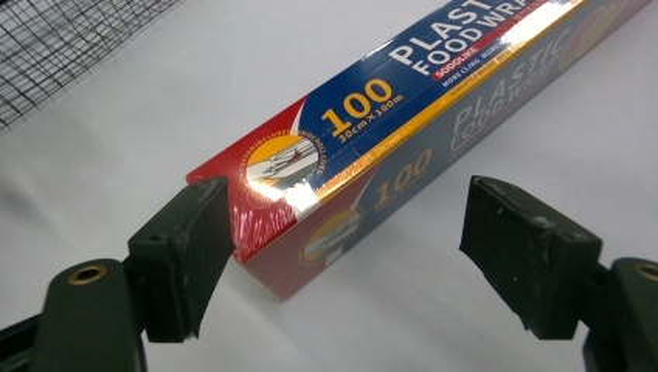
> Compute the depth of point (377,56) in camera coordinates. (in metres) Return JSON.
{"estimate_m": 0.165}
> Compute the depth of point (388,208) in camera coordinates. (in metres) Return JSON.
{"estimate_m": 0.168}
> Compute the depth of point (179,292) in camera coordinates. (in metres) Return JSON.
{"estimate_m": 0.068}
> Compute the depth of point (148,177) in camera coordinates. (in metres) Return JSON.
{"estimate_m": 0.225}
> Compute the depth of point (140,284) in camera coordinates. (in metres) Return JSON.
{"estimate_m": 0.067}
